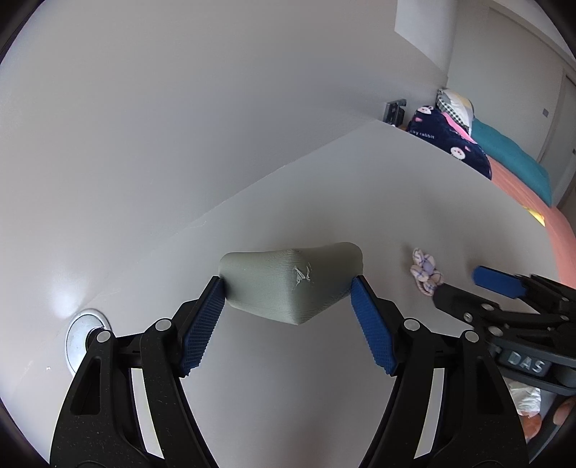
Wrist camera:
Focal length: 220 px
Q1. From the camera, how far is point (x=330, y=118) in m? Tell me briefly.
A1. The distance from the camera to point (x=330, y=118) is 0.288 meters.

Q2. In the actual world, point (x=358, y=209) is how far from point (x=330, y=118) in m? Use a full sentence.
A2. The real-world distance between point (x=358, y=209) and point (x=330, y=118) is approximately 0.156 meters.

Q3. At what distance from the camera does point (x=193, y=303) appear in m? Tell me briefly.
A3. The depth of point (x=193, y=303) is 0.086 meters.

Q4. In three-dimensional space, how far apart are point (x=200, y=327) and point (x=212, y=56) in m? Use a full sentence.
A4. In the real scene, point (x=200, y=327) and point (x=212, y=56) are separated by 0.174 meters, point to point.

Q5. Going by depth from the camera, is point (x=358, y=209) the nearer one relative to point (x=212, y=56)?
A5. no

Q6. What's the depth to point (x=273, y=388) in m? Tell me briefly.
A6. The picture puts point (x=273, y=388) at a depth of 0.110 meters.

Q7. Is it the case that point (x=204, y=212) is closer to the camera than point (x=200, y=327)?
A7. no

